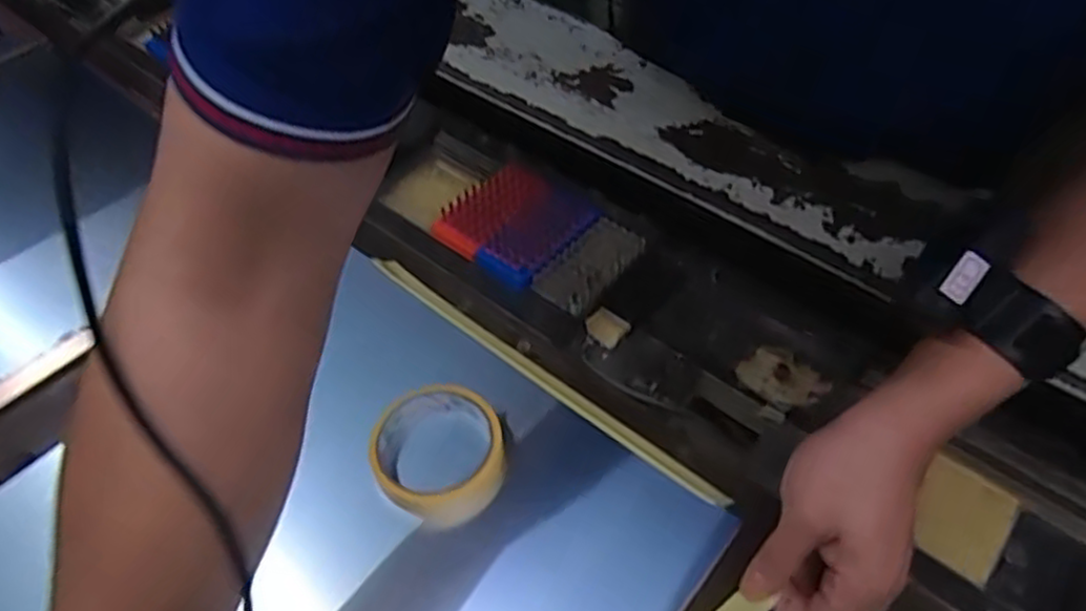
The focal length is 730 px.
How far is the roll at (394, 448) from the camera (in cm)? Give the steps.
Opposite edges: (438, 383), (439, 528)
Actual size ≈ 10.2 cm
Size in the image = sqrt((439 - 438)^2 + (528 - 383)^2) = 145 px
Distance from the camera = focal length * actual size / size in the image = 730 * 10.2 / 145 = 51.4 cm
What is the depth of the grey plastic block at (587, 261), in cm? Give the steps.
Opposite edges: (622, 226), (553, 304)
Actual size ≈ 9.0 cm
Size in the image = sqrt((622 - 553)^2 + (304 - 226)^2) = 104 px
Distance from the camera = focal length * actual size / size in the image = 730 * 9.0 / 104 = 63.2 cm
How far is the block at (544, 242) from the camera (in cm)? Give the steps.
Opposite edges: (494, 275), (580, 194)
Actual size ≈ 10.5 cm
Size in the image = sqrt((580 - 494)^2 + (275 - 194)^2) = 118 px
Distance from the camera = focal length * actual size / size in the image = 730 * 10.5 / 118 = 65.0 cm
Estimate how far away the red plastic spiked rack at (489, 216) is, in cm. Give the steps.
Opposite edges: (444, 245), (532, 171)
Actual size ≈ 10.3 cm
Size in the image = sqrt((532 - 444)^2 + (245 - 171)^2) = 115 px
Distance from the camera = focal length * actual size / size in the image = 730 * 10.3 / 115 = 65.4 cm
